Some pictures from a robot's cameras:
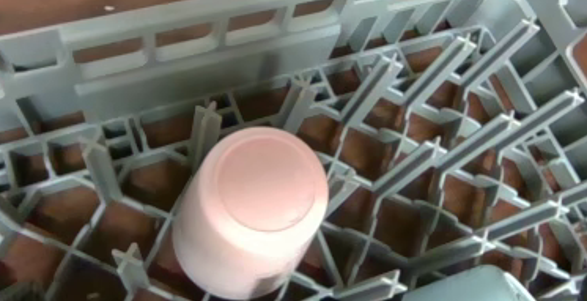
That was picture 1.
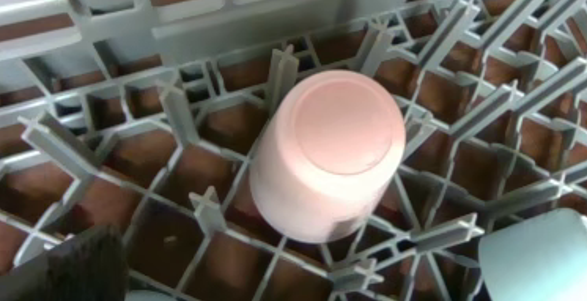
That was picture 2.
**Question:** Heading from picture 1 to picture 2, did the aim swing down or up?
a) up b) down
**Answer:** b)

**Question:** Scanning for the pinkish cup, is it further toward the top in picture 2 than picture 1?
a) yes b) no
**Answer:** a)

